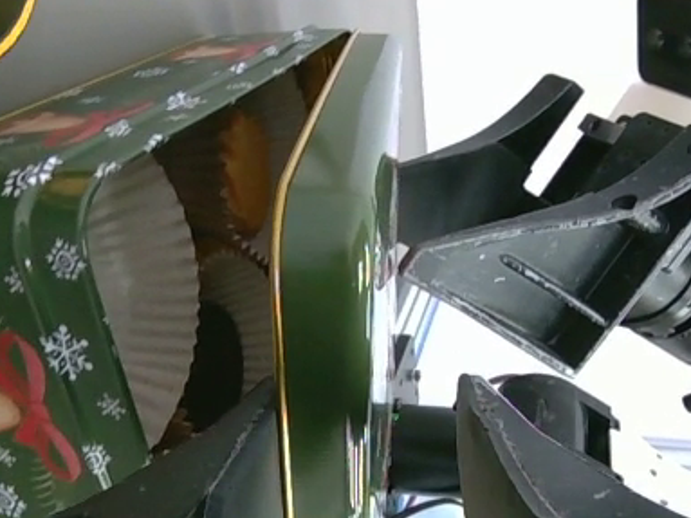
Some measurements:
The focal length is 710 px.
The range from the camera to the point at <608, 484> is 8.5 centimetres.
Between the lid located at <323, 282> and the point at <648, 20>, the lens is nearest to the lid located at <323, 282>.
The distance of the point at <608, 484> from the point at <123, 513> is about 5.8 centimetres.
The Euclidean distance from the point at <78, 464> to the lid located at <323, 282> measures 7.1 centimetres.
